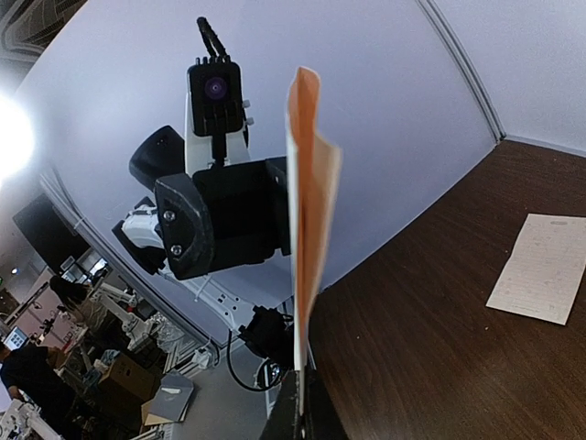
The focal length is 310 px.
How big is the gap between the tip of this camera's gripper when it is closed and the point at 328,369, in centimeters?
50.2

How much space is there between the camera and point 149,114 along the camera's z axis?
0.607 m

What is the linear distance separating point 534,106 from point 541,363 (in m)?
0.560

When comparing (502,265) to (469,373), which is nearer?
(469,373)

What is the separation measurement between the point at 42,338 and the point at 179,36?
3664mm

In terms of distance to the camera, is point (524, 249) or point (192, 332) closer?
point (524, 249)

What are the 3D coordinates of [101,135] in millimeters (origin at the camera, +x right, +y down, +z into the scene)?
(-451, -190, 600)

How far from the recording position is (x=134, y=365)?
256.8cm

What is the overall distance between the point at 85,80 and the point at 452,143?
927mm

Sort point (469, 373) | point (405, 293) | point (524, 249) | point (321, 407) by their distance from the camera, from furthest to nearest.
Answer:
point (405, 293)
point (524, 249)
point (469, 373)
point (321, 407)

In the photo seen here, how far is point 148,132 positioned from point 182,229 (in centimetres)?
54.8

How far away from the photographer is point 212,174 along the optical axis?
19.9 centimetres

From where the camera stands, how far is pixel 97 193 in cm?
63.9

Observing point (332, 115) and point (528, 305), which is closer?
point (528, 305)

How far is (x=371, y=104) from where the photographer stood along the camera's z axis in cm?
67.8

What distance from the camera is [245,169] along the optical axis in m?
0.207

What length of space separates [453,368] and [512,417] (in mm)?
122

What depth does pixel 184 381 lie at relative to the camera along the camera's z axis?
772 millimetres

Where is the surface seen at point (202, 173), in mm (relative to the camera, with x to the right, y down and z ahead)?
(-62, -29, 196)

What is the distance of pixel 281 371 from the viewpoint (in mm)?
596

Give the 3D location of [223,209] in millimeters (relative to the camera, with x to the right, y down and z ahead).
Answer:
(-49, -6, 204)

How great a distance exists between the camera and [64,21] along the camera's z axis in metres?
1.421

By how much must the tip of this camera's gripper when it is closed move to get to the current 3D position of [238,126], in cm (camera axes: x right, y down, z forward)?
(-4.3, -11.9, 12.1)

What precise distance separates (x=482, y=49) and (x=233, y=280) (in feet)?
2.792

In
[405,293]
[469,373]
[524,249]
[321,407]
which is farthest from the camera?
[405,293]

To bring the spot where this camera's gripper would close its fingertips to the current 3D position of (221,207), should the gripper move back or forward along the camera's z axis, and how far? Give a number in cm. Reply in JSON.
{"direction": "forward", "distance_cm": 11.1}

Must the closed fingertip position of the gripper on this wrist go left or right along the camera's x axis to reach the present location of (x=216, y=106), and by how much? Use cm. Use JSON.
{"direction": "left", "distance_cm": 5.7}
